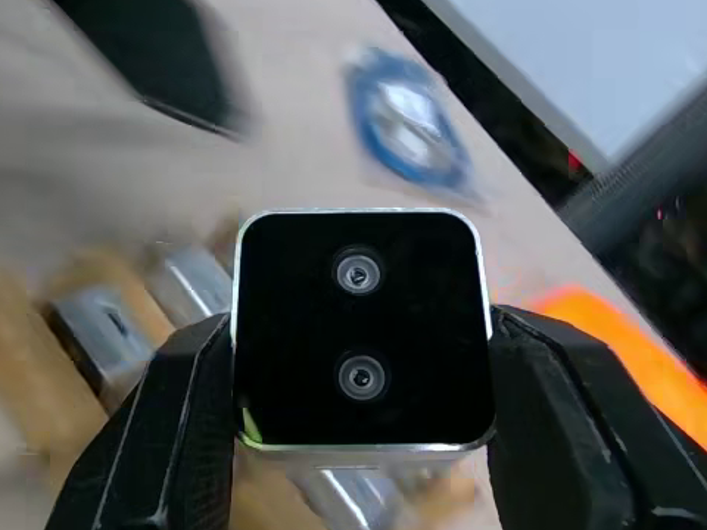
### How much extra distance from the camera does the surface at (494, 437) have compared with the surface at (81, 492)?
3.4 cm.

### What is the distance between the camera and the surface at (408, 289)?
10.0 cm.

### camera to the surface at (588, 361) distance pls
7.7 cm.

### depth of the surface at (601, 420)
6.7 cm.

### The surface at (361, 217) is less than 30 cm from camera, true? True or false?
True.

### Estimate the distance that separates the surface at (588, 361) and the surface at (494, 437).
2.3 cm.

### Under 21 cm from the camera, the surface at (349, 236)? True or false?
True.

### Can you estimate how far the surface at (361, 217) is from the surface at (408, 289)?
1.6 cm.

